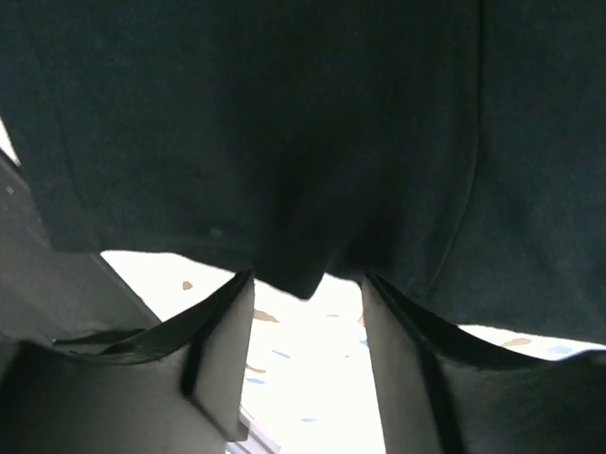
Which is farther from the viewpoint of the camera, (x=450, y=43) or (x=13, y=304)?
(x=13, y=304)

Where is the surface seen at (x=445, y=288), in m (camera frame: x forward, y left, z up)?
(0.162, -0.059, -0.024)

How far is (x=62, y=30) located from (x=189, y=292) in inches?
4.98

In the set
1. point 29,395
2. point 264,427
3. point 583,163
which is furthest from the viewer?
point 264,427

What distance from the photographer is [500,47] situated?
95 millimetres

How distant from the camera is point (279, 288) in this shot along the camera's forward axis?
17.0 centimetres

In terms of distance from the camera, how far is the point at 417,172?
12.3cm

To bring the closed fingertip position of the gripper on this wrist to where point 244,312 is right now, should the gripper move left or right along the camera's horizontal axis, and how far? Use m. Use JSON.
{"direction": "left", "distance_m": 0.021}

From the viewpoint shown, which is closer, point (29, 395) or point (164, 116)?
point (29, 395)

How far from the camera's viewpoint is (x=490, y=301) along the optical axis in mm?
163

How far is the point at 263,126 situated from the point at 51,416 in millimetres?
95

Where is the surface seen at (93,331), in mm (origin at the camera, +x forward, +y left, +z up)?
(226, 133, -61)

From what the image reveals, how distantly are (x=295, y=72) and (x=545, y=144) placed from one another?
79 mm

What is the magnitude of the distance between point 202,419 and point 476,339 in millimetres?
64

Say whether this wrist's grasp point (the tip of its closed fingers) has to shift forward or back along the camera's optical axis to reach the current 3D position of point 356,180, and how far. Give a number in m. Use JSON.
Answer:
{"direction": "back", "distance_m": 0.020}

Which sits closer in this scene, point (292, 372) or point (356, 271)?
point (356, 271)

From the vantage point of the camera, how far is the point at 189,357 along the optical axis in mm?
71

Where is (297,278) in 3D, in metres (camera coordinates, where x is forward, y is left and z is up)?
(0.163, 0.006, -0.020)

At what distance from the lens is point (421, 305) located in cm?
17.1

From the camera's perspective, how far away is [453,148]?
0.379ft

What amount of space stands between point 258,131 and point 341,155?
0.028 m

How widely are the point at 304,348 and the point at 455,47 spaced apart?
184 mm

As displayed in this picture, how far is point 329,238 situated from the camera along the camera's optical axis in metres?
0.148

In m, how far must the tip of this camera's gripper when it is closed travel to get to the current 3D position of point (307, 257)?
0.009

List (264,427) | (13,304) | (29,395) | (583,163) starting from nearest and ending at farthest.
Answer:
1. (29,395)
2. (583,163)
3. (13,304)
4. (264,427)

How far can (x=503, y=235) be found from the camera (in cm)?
13.9

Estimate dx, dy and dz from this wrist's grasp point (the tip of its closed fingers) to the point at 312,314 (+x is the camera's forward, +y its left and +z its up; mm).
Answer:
(49, -3, -26)
